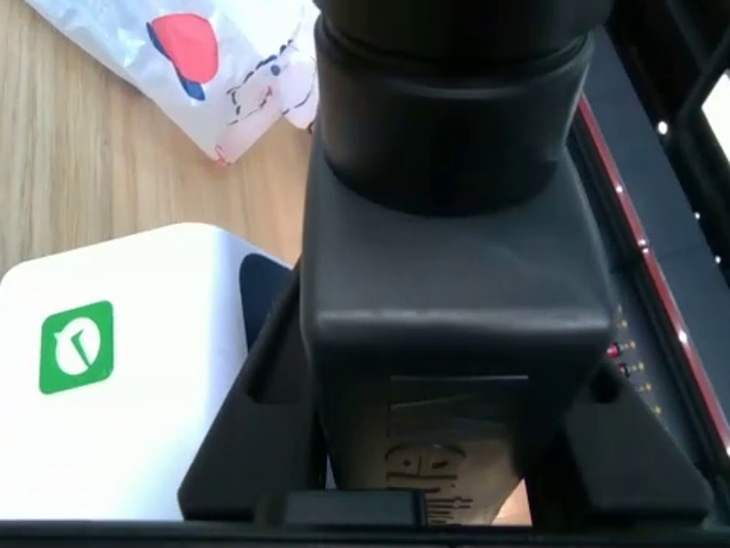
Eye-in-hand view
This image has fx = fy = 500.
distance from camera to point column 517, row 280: 0.052 metres.
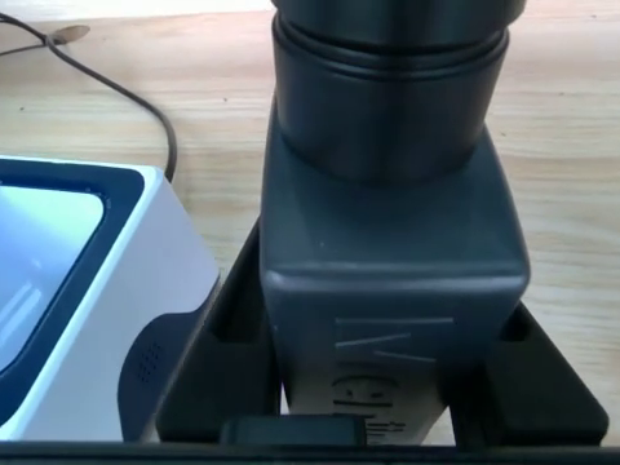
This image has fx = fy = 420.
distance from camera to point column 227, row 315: 0.086 metres.
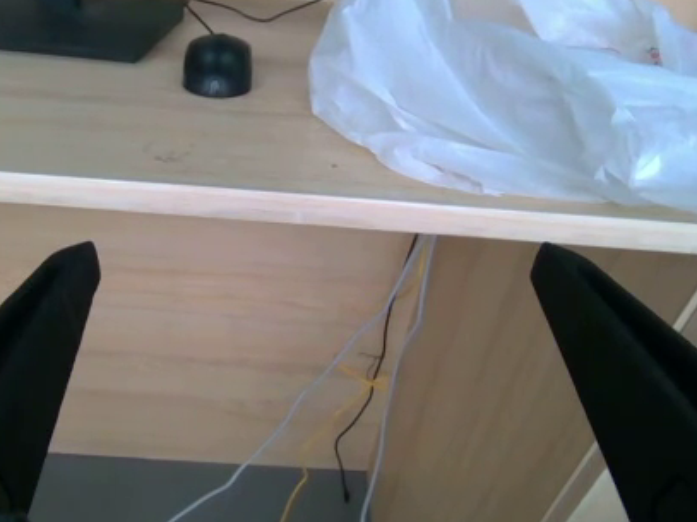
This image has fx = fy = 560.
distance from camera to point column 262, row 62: 0.471 metres.
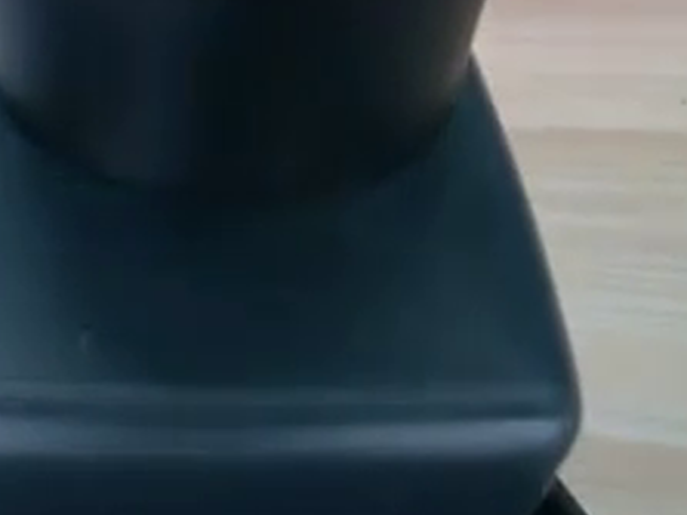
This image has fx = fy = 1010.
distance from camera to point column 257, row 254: 0.064 metres.
